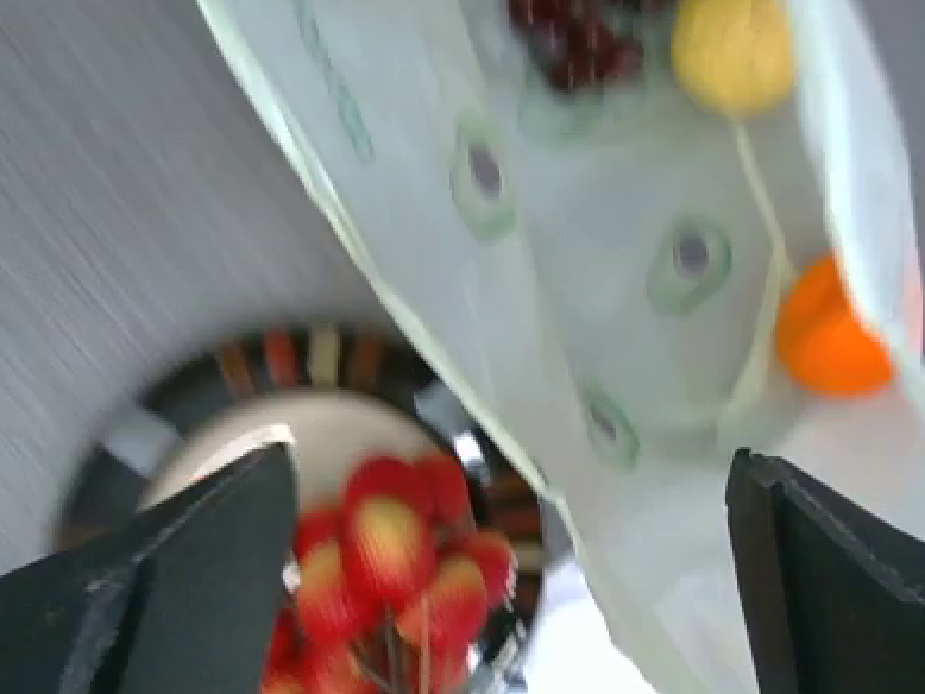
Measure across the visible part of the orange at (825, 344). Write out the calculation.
True size ≈ 6.5 cm
Endpoints: (795, 289), (854, 395)
Size in pixels = √((854 - 795)² + (395 - 289)²) = 121 px
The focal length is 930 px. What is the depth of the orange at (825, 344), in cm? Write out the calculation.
Distance from the camera = focal length × true size / size in pixels = 930 × 6.5 / 121 = 50.0 cm
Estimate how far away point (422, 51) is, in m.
0.33
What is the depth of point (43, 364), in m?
0.40
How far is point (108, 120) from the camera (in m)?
0.41
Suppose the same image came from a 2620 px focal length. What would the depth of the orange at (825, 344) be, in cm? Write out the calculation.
Distance from the camera = focal length × true size / size in pixels = 2620 × 6.5 / 121 = 140.7 cm
